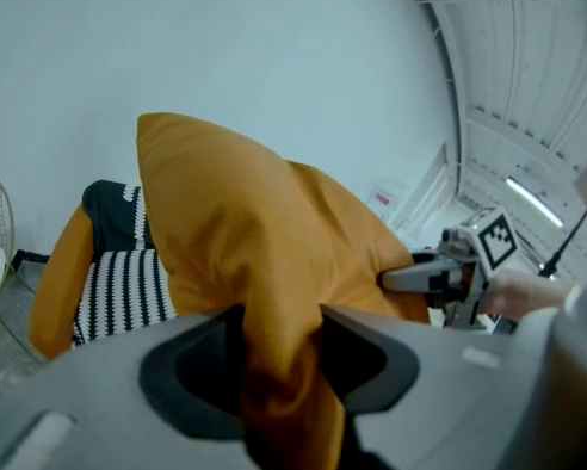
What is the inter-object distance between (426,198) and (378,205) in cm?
319.0

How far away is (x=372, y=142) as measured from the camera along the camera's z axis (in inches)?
60.37

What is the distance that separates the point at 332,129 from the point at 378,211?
3.786 feet

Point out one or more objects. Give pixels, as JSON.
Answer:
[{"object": "pillow", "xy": [241, 237]}]

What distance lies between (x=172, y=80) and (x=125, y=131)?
0.334 meters

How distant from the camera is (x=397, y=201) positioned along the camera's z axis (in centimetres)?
191.4

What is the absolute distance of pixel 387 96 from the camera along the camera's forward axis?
1.245 meters

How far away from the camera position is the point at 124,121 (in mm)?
523

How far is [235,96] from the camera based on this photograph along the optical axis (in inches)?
29.47

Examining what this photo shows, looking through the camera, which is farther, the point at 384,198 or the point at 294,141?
the point at 384,198

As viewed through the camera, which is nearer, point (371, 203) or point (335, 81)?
point (335, 81)

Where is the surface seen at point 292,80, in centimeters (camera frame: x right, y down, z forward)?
(2.0, -88.8, 83.3)

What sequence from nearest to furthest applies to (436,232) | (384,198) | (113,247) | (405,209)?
1. (113,247)
2. (384,198)
3. (405,209)
4. (436,232)

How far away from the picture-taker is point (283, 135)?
3.443 feet

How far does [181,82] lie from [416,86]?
2.131 meters

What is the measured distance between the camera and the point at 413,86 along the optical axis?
4.330ft

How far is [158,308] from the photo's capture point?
2.331 feet

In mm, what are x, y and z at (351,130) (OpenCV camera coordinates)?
(486, -834, 1306)
